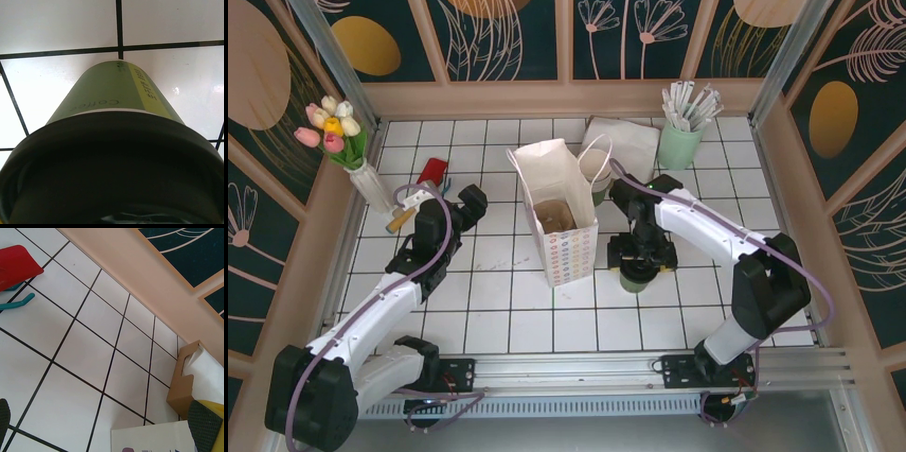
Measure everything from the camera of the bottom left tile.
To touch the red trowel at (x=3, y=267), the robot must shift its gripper 138 mm left, 49 mm up and 218 mm forward.
